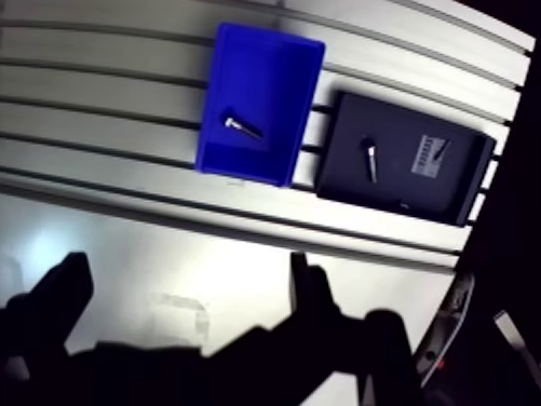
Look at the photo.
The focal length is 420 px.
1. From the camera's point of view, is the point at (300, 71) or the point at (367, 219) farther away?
The point at (367, 219).
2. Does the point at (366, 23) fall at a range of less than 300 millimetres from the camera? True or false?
False.
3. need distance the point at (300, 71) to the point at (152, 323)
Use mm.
~404 millimetres.
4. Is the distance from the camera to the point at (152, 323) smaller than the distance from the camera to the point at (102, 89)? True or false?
False.
